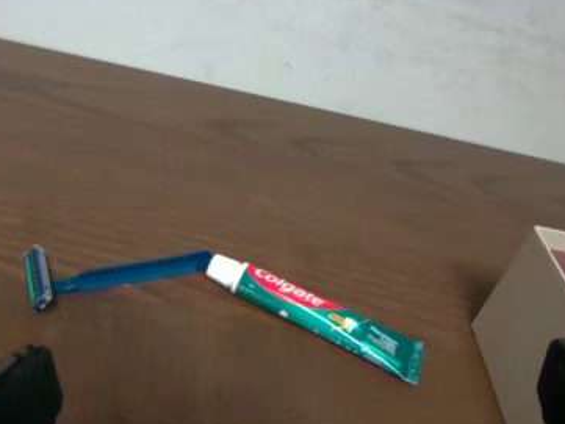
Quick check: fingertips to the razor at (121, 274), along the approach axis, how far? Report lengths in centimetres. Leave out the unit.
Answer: 19
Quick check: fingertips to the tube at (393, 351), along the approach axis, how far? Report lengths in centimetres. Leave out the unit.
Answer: 17
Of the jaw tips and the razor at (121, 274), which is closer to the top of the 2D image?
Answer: The razor at (121, 274)
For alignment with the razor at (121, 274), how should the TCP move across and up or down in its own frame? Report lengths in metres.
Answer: left 0.11 and down 0.12
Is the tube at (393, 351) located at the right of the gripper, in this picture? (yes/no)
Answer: Yes
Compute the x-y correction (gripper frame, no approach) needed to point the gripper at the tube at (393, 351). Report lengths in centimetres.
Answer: right 7 and down 15
